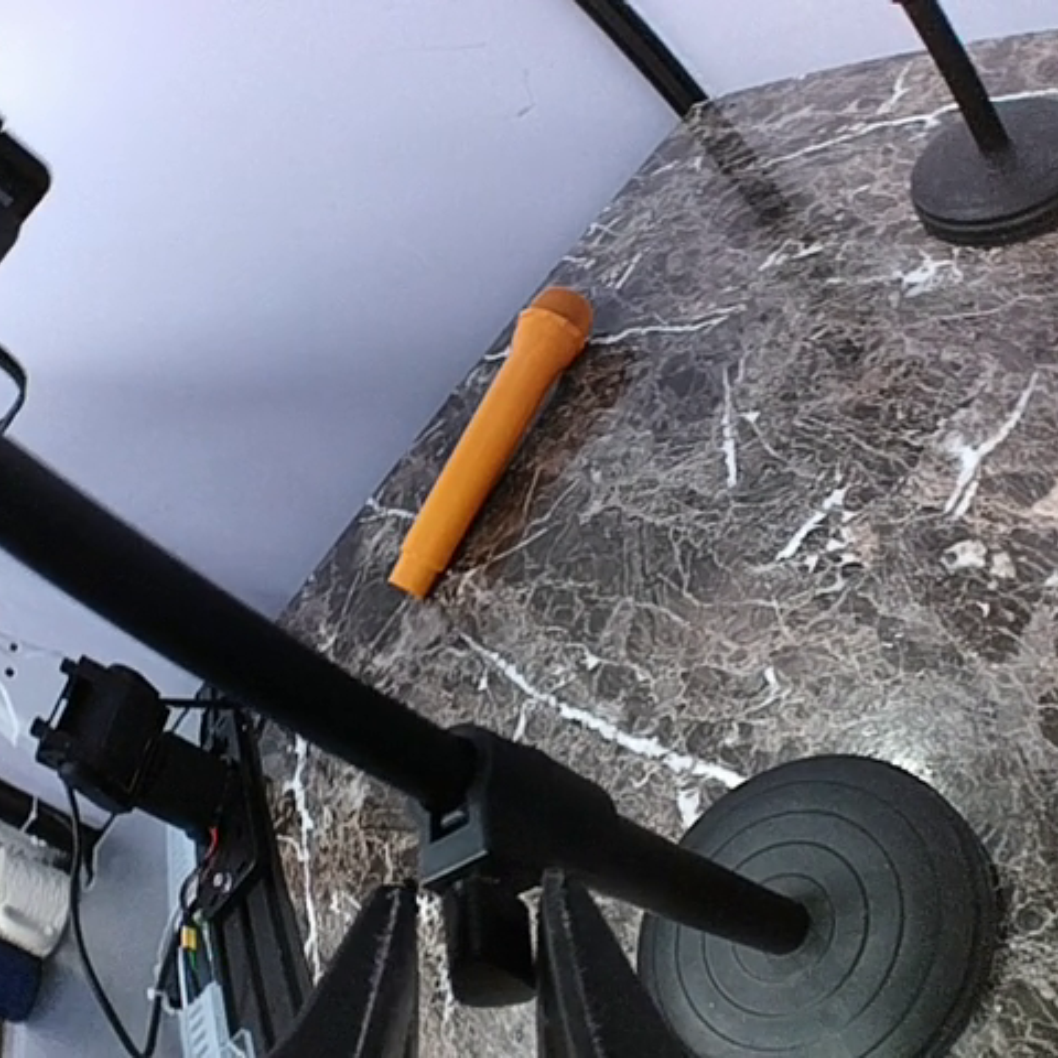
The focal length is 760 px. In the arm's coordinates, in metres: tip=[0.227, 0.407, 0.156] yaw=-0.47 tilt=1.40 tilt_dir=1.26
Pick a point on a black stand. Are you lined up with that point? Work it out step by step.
Black stand: at (1017, 166)
Spot straight below the gripper: (826, 1016)
Error right in the image ≈ 0.229 m
Error up in the image ≈ 0.269 m
Image right, in the arm's axes = (cos(yaw), sin(yaw)) = (cos(-0.47), sin(-0.47)) = (0.892, -0.453)
Image up, in the arm's axes = (-sin(yaw), cos(yaw)) = (0.453, 0.892)
Move = error right × image right + error up × image up = 0.229 × (0.892, -0.453) + 0.269 × (0.453, 0.892) = (0.326, 0.136) m
Target = tip + move = (0.227, 0.407) + (0.326, 0.136) = (0.553, 0.543) m
Length of the move = √(0.326² + 0.136²) = 0.353 m
Lined up (within 0.02 m)? 0.353 ≥ 0.02, so no
